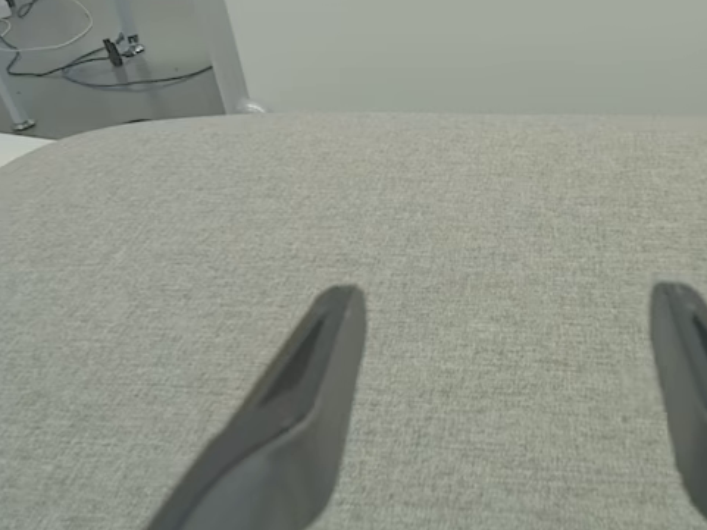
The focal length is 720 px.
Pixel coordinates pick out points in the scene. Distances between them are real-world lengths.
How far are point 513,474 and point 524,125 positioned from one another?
229mm

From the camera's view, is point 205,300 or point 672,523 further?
point 205,300

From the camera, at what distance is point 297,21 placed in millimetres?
652

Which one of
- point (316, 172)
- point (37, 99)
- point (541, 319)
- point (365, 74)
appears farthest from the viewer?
point (37, 99)

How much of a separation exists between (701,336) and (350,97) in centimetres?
61.9

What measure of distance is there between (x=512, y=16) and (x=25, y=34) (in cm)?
158.3

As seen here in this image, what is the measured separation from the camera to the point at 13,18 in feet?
6.37

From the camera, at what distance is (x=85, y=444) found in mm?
237

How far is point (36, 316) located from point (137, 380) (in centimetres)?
6.9

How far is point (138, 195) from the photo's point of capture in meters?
0.36

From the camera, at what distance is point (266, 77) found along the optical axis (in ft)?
2.30

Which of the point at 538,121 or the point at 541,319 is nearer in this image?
the point at 541,319

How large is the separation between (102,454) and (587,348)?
0.15 metres

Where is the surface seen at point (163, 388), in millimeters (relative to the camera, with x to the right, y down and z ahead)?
(-61, 40, 249)

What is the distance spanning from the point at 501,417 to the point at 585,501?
0.04 m

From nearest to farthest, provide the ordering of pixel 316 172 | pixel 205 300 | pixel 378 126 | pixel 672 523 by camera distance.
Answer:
pixel 672 523 → pixel 205 300 → pixel 316 172 → pixel 378 126

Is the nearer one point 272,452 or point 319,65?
point 272,452

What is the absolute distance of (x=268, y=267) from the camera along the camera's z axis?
0.29 metres

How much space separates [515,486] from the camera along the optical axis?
0.19 m

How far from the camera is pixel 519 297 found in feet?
0.81

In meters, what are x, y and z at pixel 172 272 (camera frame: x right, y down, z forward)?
(-0.070, 0.002, 0.301)

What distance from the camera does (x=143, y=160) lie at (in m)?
0.40

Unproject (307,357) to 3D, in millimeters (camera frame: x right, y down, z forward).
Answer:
(-5, 11, 92)
